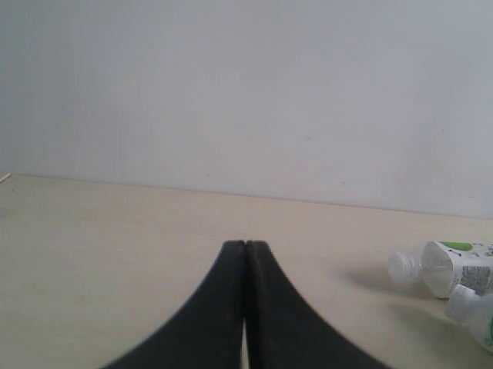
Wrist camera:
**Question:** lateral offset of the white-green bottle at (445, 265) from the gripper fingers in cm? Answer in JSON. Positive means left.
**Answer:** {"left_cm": -24.9}

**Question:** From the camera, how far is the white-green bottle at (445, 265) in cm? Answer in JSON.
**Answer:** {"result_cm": 47.9}

